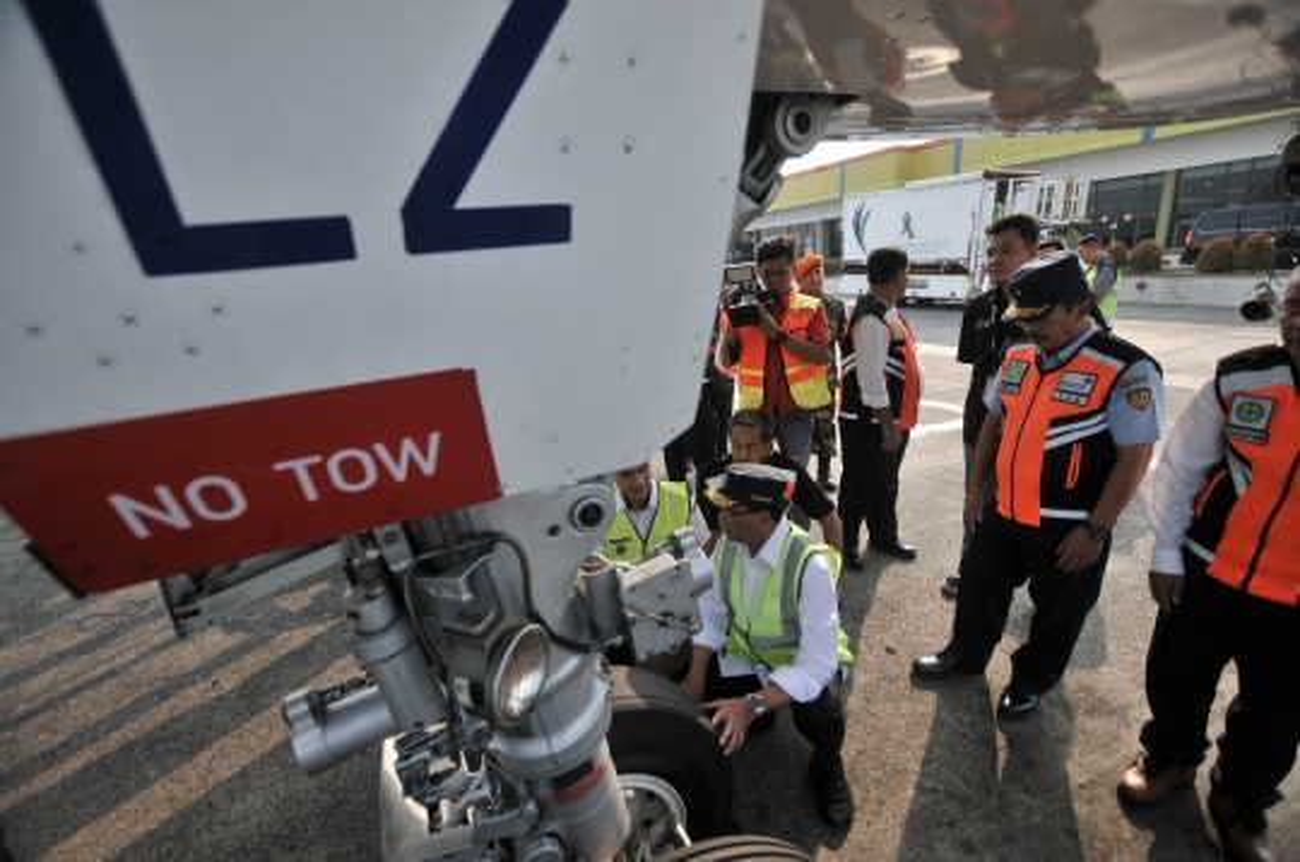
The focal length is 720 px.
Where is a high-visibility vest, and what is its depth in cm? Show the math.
Pixel: (1060, 429)
Opposite edges: (1026, 523), (1098, 331)
Apparent span = sqrt((1098 - 1026)**2 + (523 - 331)**2) = 205 px
Physical span ~ 69.4 cm
Depth = focal length * physical span / apparent span = 720 * 69.4 / 205 = 243.7 cm
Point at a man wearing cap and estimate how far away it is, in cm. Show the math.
Pixel: (1048, 480)
Opposite edges: (1005, 716), (1077, 263)
Apparent span = sqrt((1077 - 1005)**2 + (716 - 263)**2) = 459 px
Physical span ~ 155.9 cm
Depth = focal length * physical span / apparent span = 720 * 155.9 / 459 = 244.5 cm
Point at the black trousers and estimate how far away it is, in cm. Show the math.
Pixel: (1046, 591)
Opposite edges: (1012, 521), (1031, 689)
Apparent span = sqrt((1031 - 1012)**2 + (689 - 521)**2) = 169 px
Physical span ~ 63.0 cm
Depth = focal length * physical span / apparent span = 720 * 63.0 / 169 = 268.4 cm
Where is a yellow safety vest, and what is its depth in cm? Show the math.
Pixel: (769, 603)
Opposite edges: (771, 668), (790, 526)
Apparent span = sqrt((790 - 771)**2 + (668 - 526)**2) = 143 px
Physical span ~ 48.5 cm
Depth = focal length * physical span / apparent span = 720 * 48.5 / 143 = 244.2 cm
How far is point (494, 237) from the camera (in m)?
1.098
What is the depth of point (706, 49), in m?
1.136
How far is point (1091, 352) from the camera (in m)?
2.362
